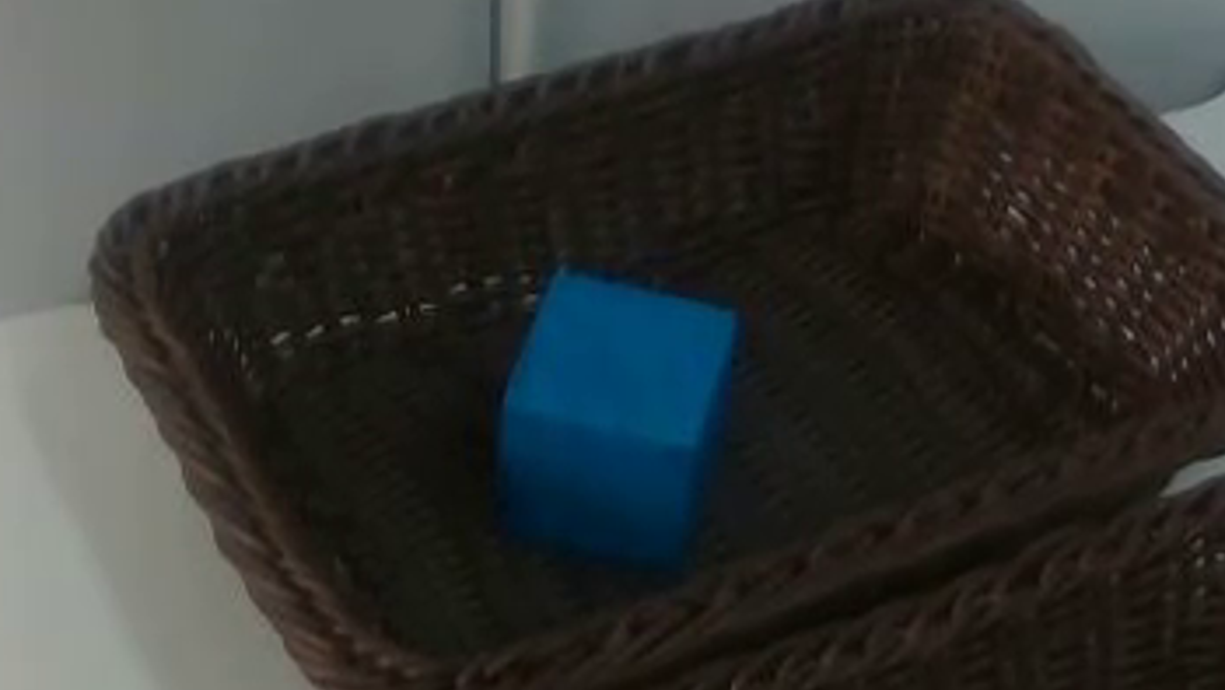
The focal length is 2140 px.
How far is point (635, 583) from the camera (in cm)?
56.0
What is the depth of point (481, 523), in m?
0.573
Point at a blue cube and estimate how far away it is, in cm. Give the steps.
Location: (614, 415)
Endpoints: (578, 556), (643, 287)
Size in pixels = sqrt((643 - 578)**2 + (556 - 287)**2) = 277 px
True size ~ 7.1 cm
Depth = focal length * true size / size in pixels = 2140 * 7.1 / 277 = 54.9 cm
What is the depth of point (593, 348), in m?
0.538
